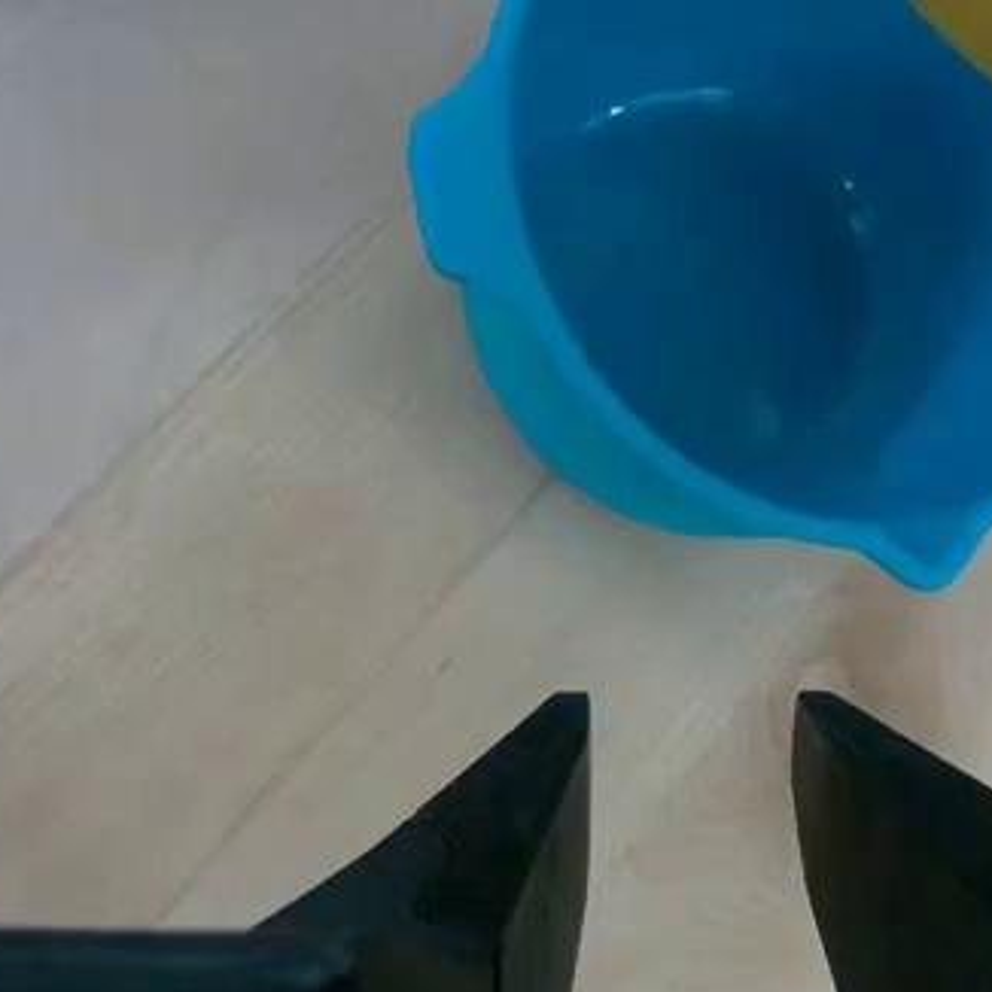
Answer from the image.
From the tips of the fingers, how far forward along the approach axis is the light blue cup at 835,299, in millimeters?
67 mm
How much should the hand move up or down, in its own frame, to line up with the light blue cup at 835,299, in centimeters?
up 4.0 cm
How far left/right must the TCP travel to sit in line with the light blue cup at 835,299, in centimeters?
right 2.8 cm
